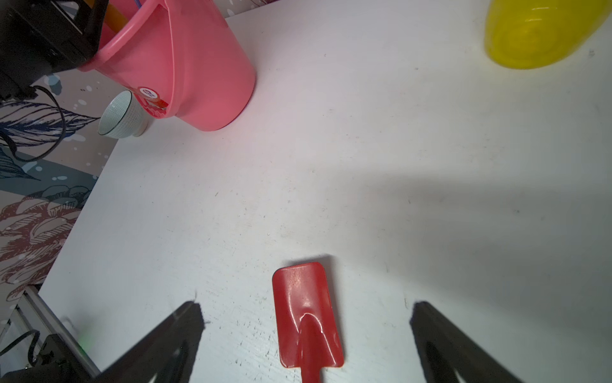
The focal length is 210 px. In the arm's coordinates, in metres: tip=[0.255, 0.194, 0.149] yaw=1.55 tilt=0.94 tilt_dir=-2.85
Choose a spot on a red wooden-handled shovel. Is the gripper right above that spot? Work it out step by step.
Red wooden-handled shovel: pixel (308, 315)
Spot straight below the gripper: (363, 300)
Gap right in the image ≈ -0.058 m
Gap up in the image ≈ -0.014 m
Image right, in the arm's axes = (cos(yaw), sin(yaw)) = (cos(1.55), sin(1.55)) = (0.021, 1.000)
Image up, in the arm's axes = (-sin(yaw), cos(yaw)) = (-1.000, 0.021)
Move = gap right × image right + gap up × image up = -0.058 × (0.021, 1.000) + (-0.014) × (-1.000, 0.021) = (0.013, -0.058) m
Target = tip + move = (0.255, 0.194) + (0.013, -0.058) = (0.268, 0.136) m
Distance to move = √(0.013² + (-0.058)²) = 0.059 m
Lined up (within 0.02 m)? 0.059 ≥ 0.02, so no
